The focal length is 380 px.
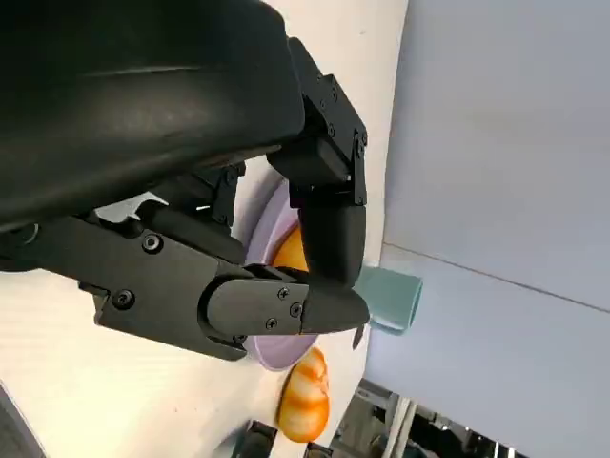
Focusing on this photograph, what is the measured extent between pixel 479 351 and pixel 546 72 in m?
0.48

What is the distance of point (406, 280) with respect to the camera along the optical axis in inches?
21.53

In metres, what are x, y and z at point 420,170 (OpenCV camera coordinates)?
(0.169, -0.092, 0.574)

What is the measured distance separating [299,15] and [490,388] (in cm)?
72.2

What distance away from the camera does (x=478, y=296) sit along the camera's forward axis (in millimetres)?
628

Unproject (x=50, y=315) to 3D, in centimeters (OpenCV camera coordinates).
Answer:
(-10.5, 3.4, 15.0)

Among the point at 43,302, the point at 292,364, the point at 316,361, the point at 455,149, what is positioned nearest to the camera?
the point at 43,302

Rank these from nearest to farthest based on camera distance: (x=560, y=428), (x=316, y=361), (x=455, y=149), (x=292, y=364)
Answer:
(x=292, y=364) < (x=316, y=361) < (x=455, y=149) < (x=560, y=428)

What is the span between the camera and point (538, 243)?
53.4 centimetres

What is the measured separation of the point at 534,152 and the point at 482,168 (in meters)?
0.07

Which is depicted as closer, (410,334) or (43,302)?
(43,302)

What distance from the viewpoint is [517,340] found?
2.055ft

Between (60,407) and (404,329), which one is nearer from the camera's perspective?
(60,407)

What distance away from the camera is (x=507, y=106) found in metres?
0.47

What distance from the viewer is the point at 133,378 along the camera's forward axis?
0.20 metres

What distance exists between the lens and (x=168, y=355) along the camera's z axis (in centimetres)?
22.5

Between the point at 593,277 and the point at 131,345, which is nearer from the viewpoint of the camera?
the point at 131,345

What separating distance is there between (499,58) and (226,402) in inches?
18.90

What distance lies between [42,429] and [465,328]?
0.65 m

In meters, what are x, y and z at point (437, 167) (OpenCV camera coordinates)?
(0.188, -0.094, 0.558)

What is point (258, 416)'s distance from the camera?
1.243ft

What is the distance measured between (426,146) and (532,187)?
0.500 ft

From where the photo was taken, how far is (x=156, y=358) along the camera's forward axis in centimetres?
21.7
